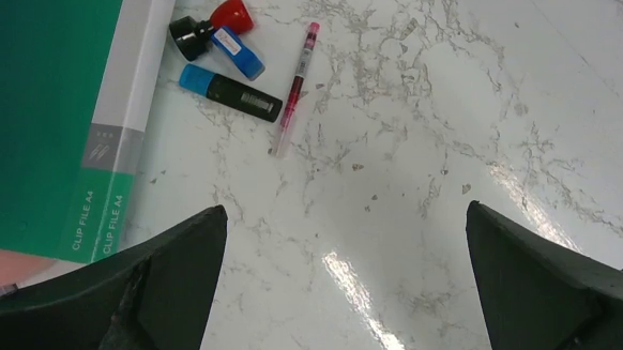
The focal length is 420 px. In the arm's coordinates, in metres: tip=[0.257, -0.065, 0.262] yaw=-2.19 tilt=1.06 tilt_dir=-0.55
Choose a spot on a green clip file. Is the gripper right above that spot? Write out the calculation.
Green clip file: pixel (54, 84)
Spot straight below the gripper: (379, 225)
Offset right in the image ≈ -0.310 m
Offset up in the image ≈ 0.135 m
Image right, in the arm's axes = (cos(yaw), sin(yaw)) = (cos(-2.19), sin(-2.19)) = (-0.580, -0.814)
Image up, in the arm's axes = (-sin(yaw), cos(yaw)) = (0.814, -0.580)
Move = offset right × image right + offset up × image up = -0.310 × (-0.580, -0.814) + 0.135 × (0.814, -0.580) = (0.290, 0.174) m
Target = tip + move = (0.257, -0.065) + (0.290, 0.174) = (0.547, 0.109) m
Length of the move = √(0.290² + 0.174²) = 0.338 m
Lined up (within 0.02 m)? 0.338 ≥ 0.02, so no
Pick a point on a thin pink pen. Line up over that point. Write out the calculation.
Thin pink pen: pixel (297, 86)
Spot straight below the gripper: (379, 225)
Offset right in the image ≈ -0.078 m
Offset up in the image ≈ 0.135 m
Image right, in the arm's axes = (cos(yaw), sin(yaw)) = (cos(-2.19), sin(-2.19)) = (-0.580, -0.814)
Image up, in the arm's axes = (-sin(yaw), cos(yaw)) = (0.814, -0.580)
Move = offset right × image right + offset up × image up = -0.078 × (-0.580, -0.814) + 0.135 × (0.814, -0.580) = (0.155, -0.015) m
Target = tip + move = (0.257, -0.065) + (0.155, -0.015) = (0.412, -0.080) m
Length of the move = √(0.155² + (-0.015)²) = 0.156 m
Lined up before moving (within 0.02 m)? 0.156 ≥ 0.02, so no
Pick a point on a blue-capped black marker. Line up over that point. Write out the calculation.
Blue-capped black marker: pixel (230, 92)
Spot straight below the gripper: (379, 225)
Offset right in the image ≈ -0.143 m
Offset up in the image ≈ 0.129 m
Image right, in the arm's axes = (cos(yaw), sin(yaw)) = (cos(-2.19), sin(-2.19)) = (-0.580, -0.814)
Image up, in the arm's axes = (-sin(yaw), cos(yaw)) = (0.814, -0.580)
Move = offset right × image right + offset up × image up = -0.143 × (-0.580, -0.814) + 0.129 × (0.814, -0.580) = (0.188, 0.042) m
Target = tip + move = (0.257, -0.065) + (0.188, 0.042) = (0.445, -0.023) m
Length of the move = √(0.188² + 0.042²) = 0.193 m
Lined up before moving (within 0.02 m)? 0.193 ≥ 0.02, so no
